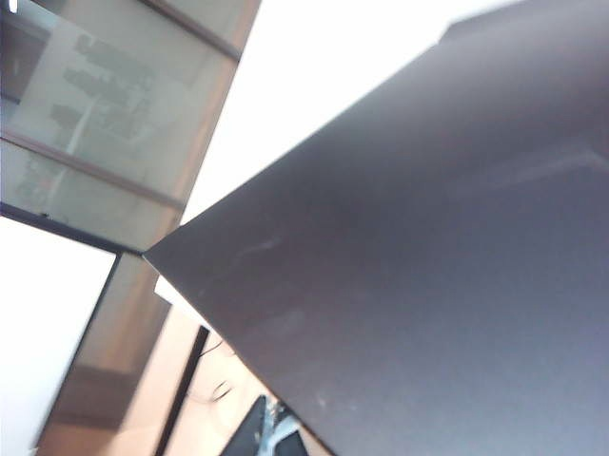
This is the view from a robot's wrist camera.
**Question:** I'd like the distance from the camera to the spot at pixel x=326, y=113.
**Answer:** Approximately 0.457 metres.

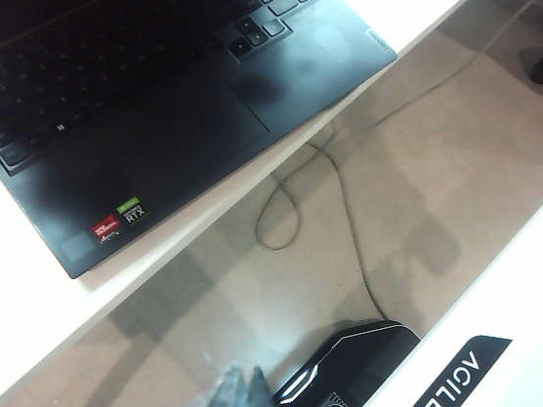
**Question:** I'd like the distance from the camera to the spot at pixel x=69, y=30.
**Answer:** Approximately 0.407 metres.

